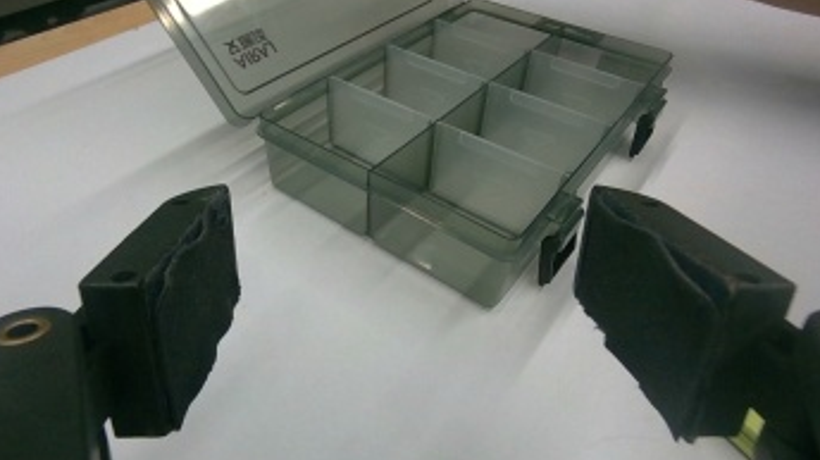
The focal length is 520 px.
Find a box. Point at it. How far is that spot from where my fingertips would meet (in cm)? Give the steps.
Where the fingertips would meet: at (418, 250), depth ≈ 11.2 cm
Box: at (504, 89), depth ≈ 25.6 cm
Forward = object depth - fingertip depth = 25.6 - 11.2 = 14.4 cm
Right of the fingertips ≈ 5.6 cm
Down from the fingertips ≈ -7.7 cm
Straight-line distance = √(forward² + right² + down²) = √(14.4² + 5.6² + (-7.7)²) = 17.3 cm
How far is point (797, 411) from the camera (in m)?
0.07
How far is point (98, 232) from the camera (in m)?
0.24
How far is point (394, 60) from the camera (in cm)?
28.7
